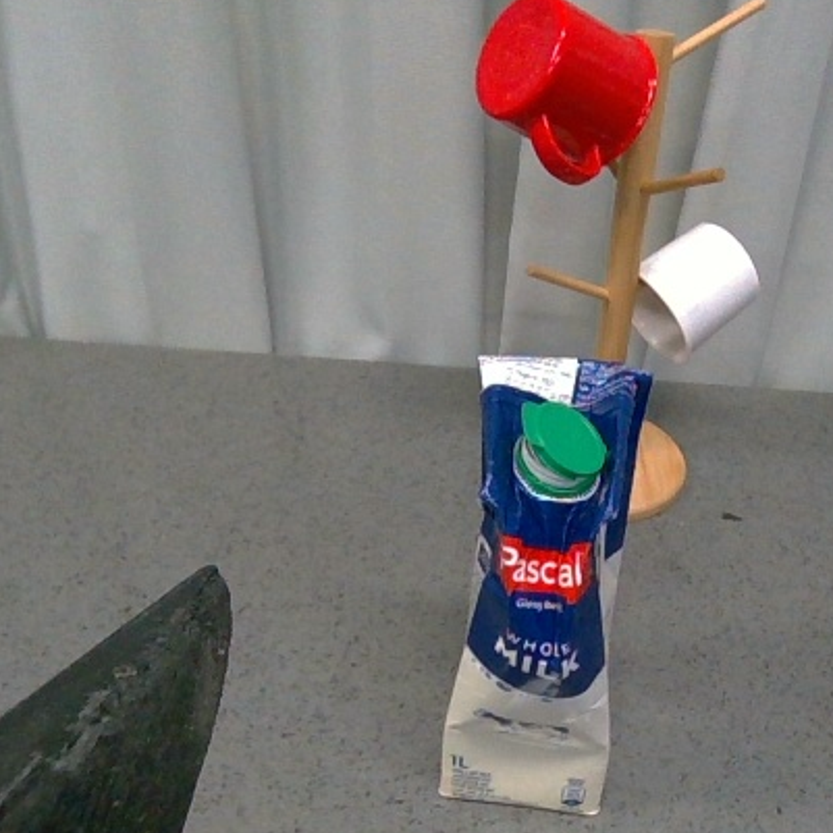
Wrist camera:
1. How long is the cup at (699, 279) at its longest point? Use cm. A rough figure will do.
About 9 cm
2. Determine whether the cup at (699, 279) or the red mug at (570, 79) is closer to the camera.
The red mug
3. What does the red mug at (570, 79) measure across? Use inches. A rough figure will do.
About 4 in
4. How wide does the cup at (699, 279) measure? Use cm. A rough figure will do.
About 6 cm
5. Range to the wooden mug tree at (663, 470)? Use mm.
About 587 mm
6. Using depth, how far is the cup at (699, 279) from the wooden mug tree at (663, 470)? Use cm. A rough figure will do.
About 14 cm
